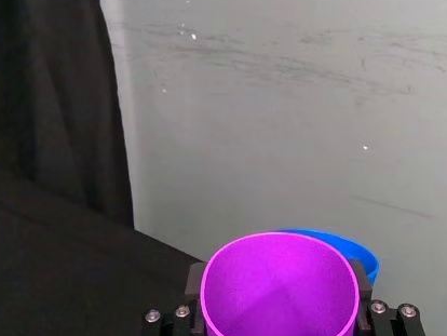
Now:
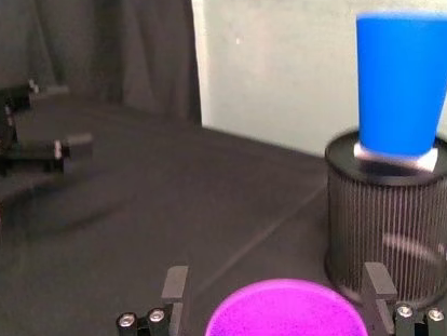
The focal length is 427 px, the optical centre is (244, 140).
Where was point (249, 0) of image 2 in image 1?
[175, 50]
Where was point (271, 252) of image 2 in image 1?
out of view
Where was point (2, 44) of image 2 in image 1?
out of view
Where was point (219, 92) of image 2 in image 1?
[147, 140]
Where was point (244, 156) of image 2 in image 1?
[152, 278]
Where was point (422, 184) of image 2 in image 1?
out of view
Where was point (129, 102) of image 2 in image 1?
[43, 158]
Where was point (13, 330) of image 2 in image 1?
out of view
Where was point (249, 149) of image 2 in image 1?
[160, 266]
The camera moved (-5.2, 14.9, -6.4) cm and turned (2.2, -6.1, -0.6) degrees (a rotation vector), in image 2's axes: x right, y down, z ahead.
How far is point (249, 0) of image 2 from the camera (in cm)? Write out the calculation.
Same point in image 1: (175, 50)
Lens distortion: small
Corrected for the turn = (175, 50) rotated by (-2.2, 6.1, 0.6) degrees = (222, 67)
Disparity in y = 67 − 0 = 67 px
Pixels from centre = 67 − 140 = -73 px
Depth = (focal length × move down − pixels from centre × move ahead) / disparity = (427 × 14.9 − (-73) × (-6.4)) / 67 = (6362.3 − 467.2) / 67 = 5895.1 / 67 = 88.0 cm
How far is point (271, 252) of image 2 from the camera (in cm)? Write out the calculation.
Same point in image 1: out of view, so can't triangulate
Estimated depth ≈ 34.6 cm
